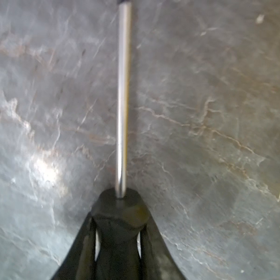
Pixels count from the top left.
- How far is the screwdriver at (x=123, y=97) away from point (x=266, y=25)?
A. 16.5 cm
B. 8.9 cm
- B
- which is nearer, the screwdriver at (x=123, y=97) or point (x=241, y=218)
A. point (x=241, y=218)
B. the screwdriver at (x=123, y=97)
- B
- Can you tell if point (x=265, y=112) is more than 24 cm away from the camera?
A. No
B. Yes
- A
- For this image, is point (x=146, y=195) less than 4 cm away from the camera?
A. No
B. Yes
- A
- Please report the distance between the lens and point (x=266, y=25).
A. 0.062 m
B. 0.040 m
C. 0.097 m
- C
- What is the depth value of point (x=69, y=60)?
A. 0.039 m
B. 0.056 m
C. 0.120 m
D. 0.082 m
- D
